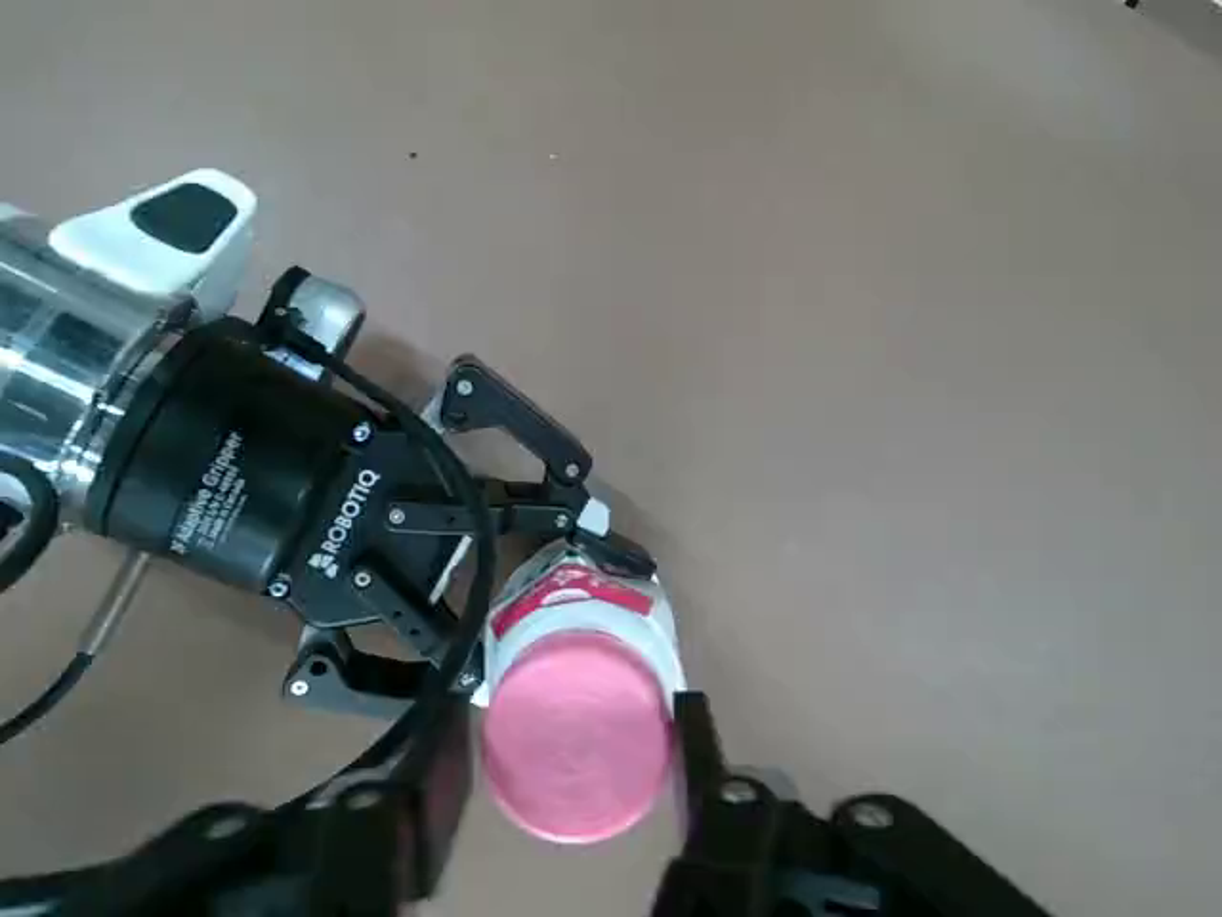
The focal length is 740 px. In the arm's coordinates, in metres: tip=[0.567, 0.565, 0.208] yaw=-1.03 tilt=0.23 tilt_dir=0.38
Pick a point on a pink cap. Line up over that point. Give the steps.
Pink cap: pixel (577, 742)
Where the gripper would land: (573, 720)
Gap right in the picture: about 0.001 m
Gap up in the picture: about -0.004 m
Picture right, in the arm's axes = (cos(yaw), sin(yaw)) = (cos(-1.03), sin(-1.03)) = (0.515, -0.857)
Picture up, in the arm's axes = (-sin(yaw), cos(yaw)) = (0.857, 0.515)
Move = gap right * picture right + gap up * picture up = 0.001 * (0.515, -0.857) + (-0.004) * (0.857, 0.515) = (-0.003, -0.003) m
Goal = tip + move = (0.567, 0.565) + (-0.003, -0.003) = (0.564, 0.562) m
Distance to move = sqrt((-0.003)^2 + (-0.003)^2) = 0.004 m
Lined up already (within 0.02 m)? 0.004 < 0.02, so yes
